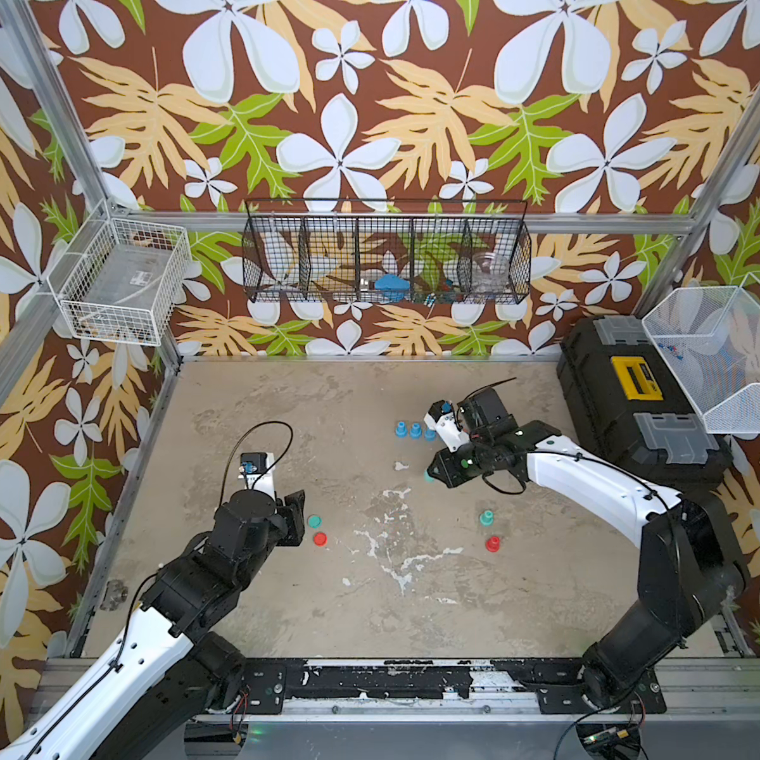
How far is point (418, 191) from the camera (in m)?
0.918
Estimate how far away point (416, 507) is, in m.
0.967
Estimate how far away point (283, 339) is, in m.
1.230
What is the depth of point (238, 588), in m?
0.546
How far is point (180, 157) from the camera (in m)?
0.865
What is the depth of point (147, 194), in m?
0.923
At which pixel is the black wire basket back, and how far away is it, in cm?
(388, 252), 103.4 cm
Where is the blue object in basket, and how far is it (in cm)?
(392, 285), 96.5 cm
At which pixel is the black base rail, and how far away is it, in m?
(263, 687), 0.754 m
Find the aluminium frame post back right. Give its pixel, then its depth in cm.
(722, 191), 88.4 cm
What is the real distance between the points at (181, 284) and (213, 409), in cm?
30.4
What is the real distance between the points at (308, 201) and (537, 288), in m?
0.566
